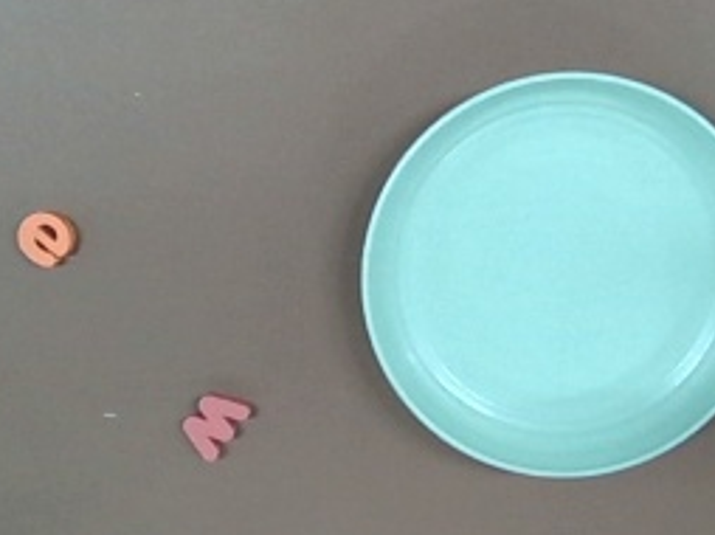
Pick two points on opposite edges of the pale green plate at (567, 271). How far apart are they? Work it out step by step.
Physical span: about 19.8 cm
Edge pixels: (570, 74), (570, 477)
Apparent span = 477 - 74 = 403 px
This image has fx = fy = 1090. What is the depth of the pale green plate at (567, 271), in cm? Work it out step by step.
Depth = focal length * physical span / apparent span = 1090 * 19.8 / 403 = 53.6 cm
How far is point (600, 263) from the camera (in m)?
0.541
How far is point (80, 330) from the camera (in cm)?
54.8
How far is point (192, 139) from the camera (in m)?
0.528
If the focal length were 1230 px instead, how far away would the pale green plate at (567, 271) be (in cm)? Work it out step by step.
Depth = focal length * physical span / apparent span = 1230 * 19.8 / 403 = 60.4 cm
